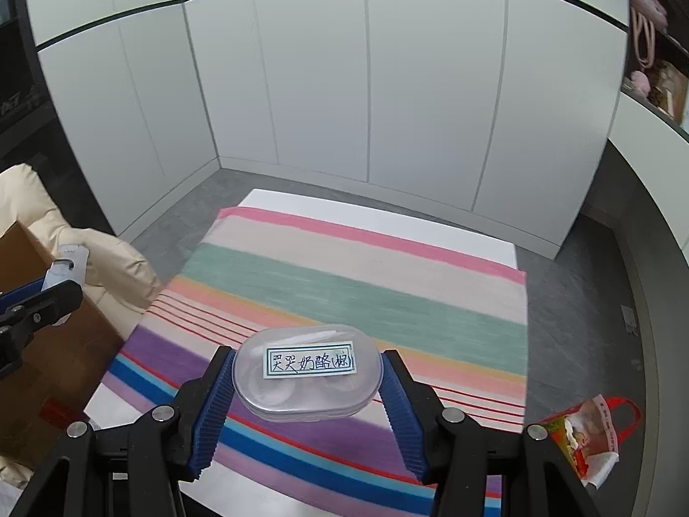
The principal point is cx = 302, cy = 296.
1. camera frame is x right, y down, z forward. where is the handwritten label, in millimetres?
(1, 32, 110)
